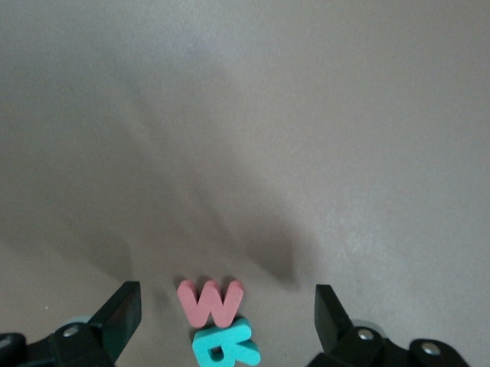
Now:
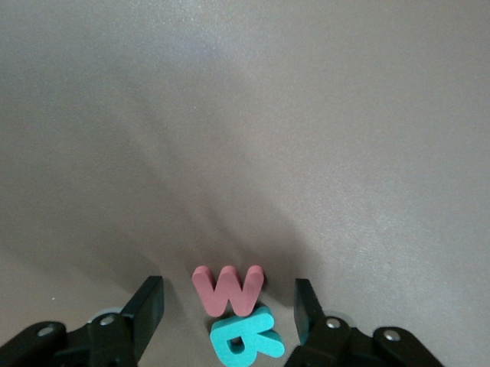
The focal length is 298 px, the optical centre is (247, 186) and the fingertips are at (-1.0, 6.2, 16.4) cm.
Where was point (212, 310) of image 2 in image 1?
[195, 321]
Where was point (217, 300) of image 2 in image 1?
[199, 312]
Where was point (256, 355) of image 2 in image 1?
[234, 364]
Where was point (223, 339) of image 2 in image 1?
[205, 348]
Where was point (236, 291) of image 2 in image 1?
[218, 305]
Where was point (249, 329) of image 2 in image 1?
[229, 339]
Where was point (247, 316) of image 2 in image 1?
[227, 327]
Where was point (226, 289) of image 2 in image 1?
[208, 303]
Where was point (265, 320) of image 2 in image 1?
[243, 331]
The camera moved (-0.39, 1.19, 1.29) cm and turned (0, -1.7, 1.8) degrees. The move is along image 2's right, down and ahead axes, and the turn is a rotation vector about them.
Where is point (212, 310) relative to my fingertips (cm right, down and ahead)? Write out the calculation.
In image 1: (195, 321)
Lens distortion: small
With the camera's turn undone = (195, 321) rotated by (0, 1.7, -1.8) degrees = (208, 322)
Parallax in y = 322 - 310 = 12 px
Pixels from centre = 322 - 186 = 136 px
Depth = (focal length * move down - pixels from centre * move ahead) / parallax = (298 * 1.19 - 136 * 1.29) / 12 = (354.62 - 175.44) / 12 = 179.18 / 12 = 14.9 cm
Right of the camera = (x - centre x) * depth / focal length = (212 - 247) * 14.9 / 298 = -1.8 cm
Down from the camera = (y - centre y) * depth / focal length = (310 - 186) * 14.9 / 298 = 6.2 cm
Offset = (right, down, depth) - fingertips = (-1.8, 6.2, 14.9) - (-1.0, 6.2, 16.4) = (-0.8, 0.0, -1.5) cm
Between the fingers? yes
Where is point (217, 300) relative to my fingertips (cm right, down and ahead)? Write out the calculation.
In image 1: (199, 312)
Lens distortion: small
With the camera's turn undone = (199, 312) rotated by (0, 1.7, -1.8) degrees = (212, 313)
Parallax in y = 313 - 300 = 13 px
Pixels from centre = 313 - 186 = 127 px
Depth = (focal length * move down - pixels from centre * move ahead) / parallax = (298 * 1.19 - 127 * 1.29) / 13 = (354.62 - 163.83) / 13 = 190.79 / 13 = 14.7 cm
Right of the camera = (x - centre x) * depth / focal length = (217 - 247) * 14.7 / 298 = -1.5 cm
Down from the camera = (y - centre y) * depth / focal length = (300 - 186) * 14.7 / 298 = 5.6 cm
Offset = (right, down, depth) - fingertips = (-1.5, 5.6, 14.7) - (-1.0, 6.2, 16.4) = (-0.5, -0.6, -1.7) cm
Between the fingers? yes
